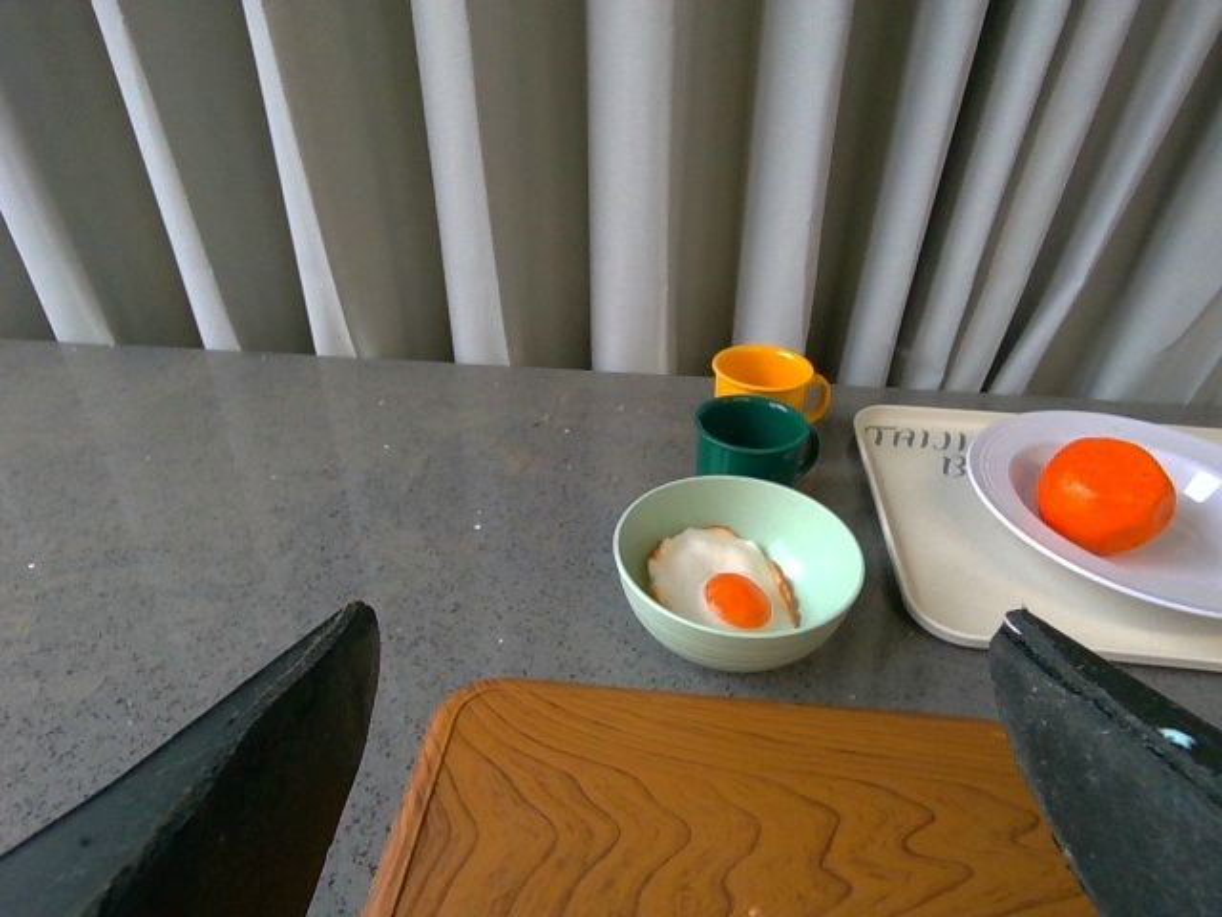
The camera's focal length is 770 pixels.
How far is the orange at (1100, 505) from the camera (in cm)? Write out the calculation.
True span: about 7.2 cm
Opposite edges: (1081, 546), (1132, 443)
Span in pixels = sqrt((1132 - 1081)^2 + (546 - 443)^2) = 115 px
Depth = focal length * true span / span in pixels = 770 * 7.2 / 115 = 48.2 cm
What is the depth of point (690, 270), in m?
0.65
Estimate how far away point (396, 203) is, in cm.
65.7
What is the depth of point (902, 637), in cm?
41.8
